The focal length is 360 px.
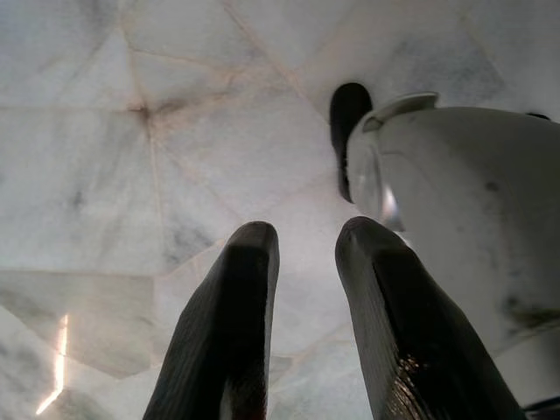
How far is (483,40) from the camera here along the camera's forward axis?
55.6 cm

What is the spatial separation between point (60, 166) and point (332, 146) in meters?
0.507

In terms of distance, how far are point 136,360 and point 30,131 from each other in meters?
0.511

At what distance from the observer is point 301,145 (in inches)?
24.37

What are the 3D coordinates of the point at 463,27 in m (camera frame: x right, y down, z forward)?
(0.282, -0.285, 0.553)

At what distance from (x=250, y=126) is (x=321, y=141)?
0.125 meters

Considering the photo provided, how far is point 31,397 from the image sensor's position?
84.4 centimetres

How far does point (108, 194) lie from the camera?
672 mm

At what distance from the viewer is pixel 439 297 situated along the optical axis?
0.065 m

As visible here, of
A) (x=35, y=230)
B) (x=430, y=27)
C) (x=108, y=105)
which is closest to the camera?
(x=430, y=27)

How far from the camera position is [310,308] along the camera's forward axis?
70.2 cm

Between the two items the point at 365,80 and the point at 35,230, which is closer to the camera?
the point at 365,80

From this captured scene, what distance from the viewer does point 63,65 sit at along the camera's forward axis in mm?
610

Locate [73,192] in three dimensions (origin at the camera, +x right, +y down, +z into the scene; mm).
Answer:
(-401, -33, 677)

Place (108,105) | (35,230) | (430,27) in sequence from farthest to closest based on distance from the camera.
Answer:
1. (35,230)
2. (108,105)
3. (430,27)

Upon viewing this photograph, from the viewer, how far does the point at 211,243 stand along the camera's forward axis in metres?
0.682

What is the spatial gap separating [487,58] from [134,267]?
0.733m

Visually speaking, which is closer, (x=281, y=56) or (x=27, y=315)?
(x=281, y=56)

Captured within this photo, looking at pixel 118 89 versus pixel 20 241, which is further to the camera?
pixel 20 241

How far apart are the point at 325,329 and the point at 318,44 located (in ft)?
1.728

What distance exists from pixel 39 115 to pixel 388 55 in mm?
617

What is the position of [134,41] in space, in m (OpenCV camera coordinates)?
(-0.248, -0.281, 0.591)

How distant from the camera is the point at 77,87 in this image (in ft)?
2.033
